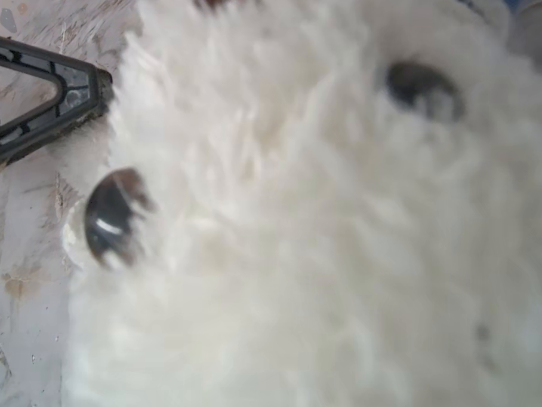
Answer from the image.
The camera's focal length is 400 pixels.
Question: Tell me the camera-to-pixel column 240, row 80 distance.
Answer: 66 millimetres

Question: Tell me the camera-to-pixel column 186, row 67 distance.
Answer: 68 millimetres

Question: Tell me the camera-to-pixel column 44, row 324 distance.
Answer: 276 millimetres

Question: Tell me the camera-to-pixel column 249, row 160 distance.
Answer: 64 millimetres

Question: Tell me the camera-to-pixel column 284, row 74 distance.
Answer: 66 millimetres

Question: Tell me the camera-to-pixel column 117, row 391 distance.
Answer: 69 millimetres

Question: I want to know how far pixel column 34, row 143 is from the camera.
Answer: 132 millimetres

